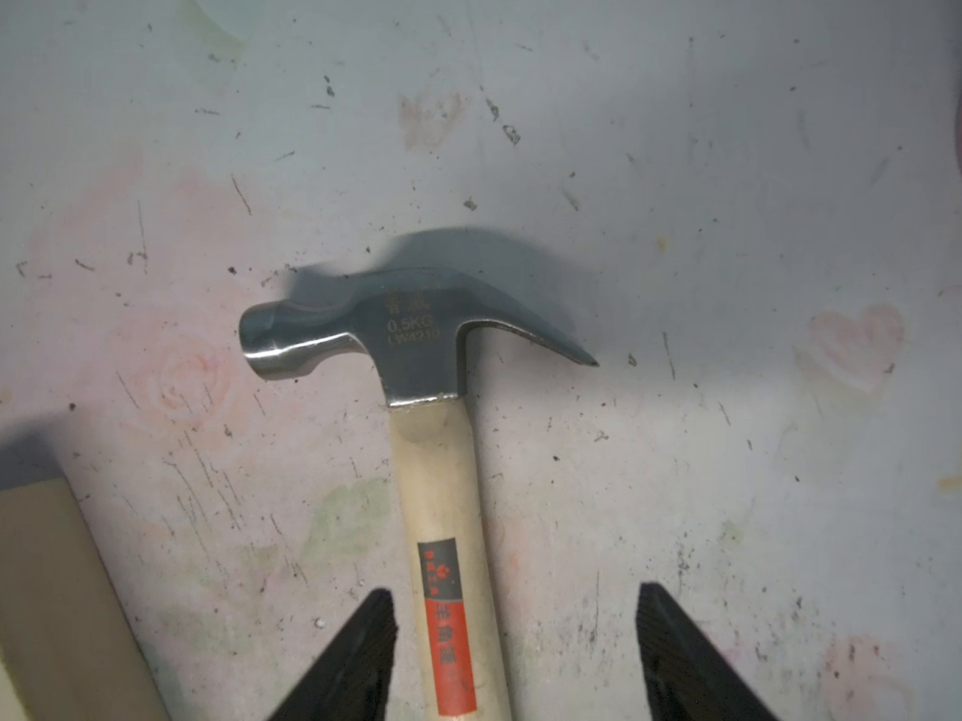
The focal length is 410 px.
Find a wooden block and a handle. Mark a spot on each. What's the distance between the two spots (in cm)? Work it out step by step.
Wooden block: at (28, 651), depth ≈ 14.9 cm
Handle: at (458, 640), depth ≈ 15.3 cm
Offset in the image plane ≈ 15.7 cm
Depth offset = 15.3 - 14.9 = 0.4 cm
Straight-line distance = sqrt(offset in the image plane^2 + depth offset^2) = sqrt(15.7^2 + 0.4^2) = 15.7 cm
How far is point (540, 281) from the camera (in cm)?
17.6
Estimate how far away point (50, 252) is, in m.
0.192
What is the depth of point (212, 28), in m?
0.186
